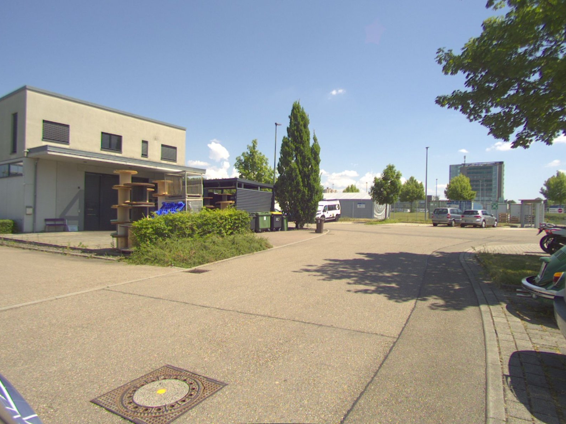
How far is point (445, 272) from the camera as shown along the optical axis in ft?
27.6

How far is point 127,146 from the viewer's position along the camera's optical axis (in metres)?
27.8

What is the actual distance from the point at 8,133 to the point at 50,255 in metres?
16.3

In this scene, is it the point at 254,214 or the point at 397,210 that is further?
the point at 397,210

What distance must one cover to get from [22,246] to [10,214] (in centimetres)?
945

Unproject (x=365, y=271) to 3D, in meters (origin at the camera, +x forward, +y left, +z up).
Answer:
(8.68, -2.04, -1.43)

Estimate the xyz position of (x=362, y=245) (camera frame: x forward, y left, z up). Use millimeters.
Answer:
(15347, -3450, -1419)

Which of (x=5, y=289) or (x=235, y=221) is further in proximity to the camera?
(x=235, y=221)

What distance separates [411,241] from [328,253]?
6603 mm

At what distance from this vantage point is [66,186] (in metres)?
24.3

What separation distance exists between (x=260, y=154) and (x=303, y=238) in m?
16.6

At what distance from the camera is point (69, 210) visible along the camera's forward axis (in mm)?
24429

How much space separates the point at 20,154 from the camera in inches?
894

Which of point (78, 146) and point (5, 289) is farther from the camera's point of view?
point (78, 146)

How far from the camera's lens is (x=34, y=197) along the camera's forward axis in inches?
891

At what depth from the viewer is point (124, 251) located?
11.7m

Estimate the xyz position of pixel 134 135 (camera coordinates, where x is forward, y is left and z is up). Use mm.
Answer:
(28335, 11935, 6033)

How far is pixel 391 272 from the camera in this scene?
8588mm

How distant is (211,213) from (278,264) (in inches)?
170

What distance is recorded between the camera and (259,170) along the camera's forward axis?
105 feet

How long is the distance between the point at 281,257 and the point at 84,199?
65.8ft

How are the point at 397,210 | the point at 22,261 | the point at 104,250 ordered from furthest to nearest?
the point at 397,210, the point at 104,250, the point at 22,261

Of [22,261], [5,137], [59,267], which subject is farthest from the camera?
[5,137]
